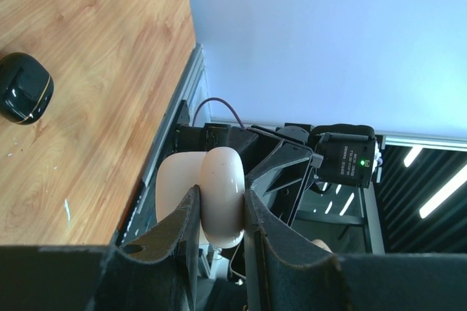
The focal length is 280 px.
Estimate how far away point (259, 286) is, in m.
0.082
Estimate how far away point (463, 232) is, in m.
2.600
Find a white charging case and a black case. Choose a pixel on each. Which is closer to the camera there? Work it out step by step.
White charging case: pixel (224, 172), depth ~ 13.8 cm
Black case: pixel (19, 87), depth ~ 21.0 cm
Comparison: 13.8 < 21.0
Closer to the camera: white charging case
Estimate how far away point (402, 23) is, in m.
0.647
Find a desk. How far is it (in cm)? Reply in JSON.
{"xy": [76, 142], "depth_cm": 31.2}
